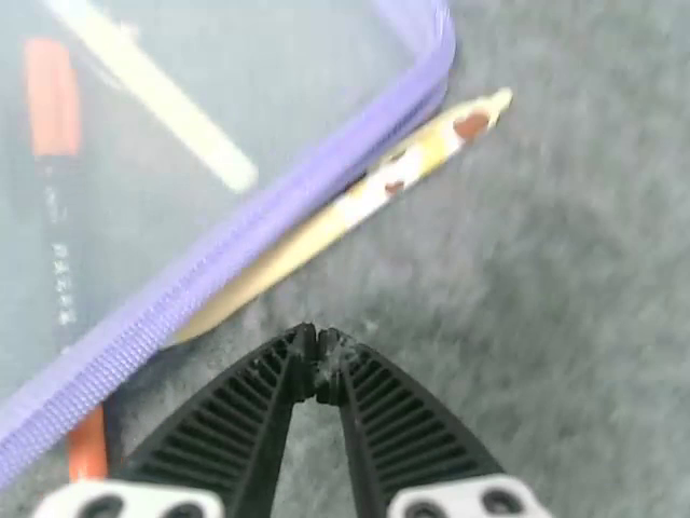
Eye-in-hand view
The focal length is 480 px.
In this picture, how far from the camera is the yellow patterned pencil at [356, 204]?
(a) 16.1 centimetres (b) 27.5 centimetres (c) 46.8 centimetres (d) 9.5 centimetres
a
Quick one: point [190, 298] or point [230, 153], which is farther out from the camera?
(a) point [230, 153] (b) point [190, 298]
a
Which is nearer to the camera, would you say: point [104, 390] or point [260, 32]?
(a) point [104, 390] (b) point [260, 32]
a
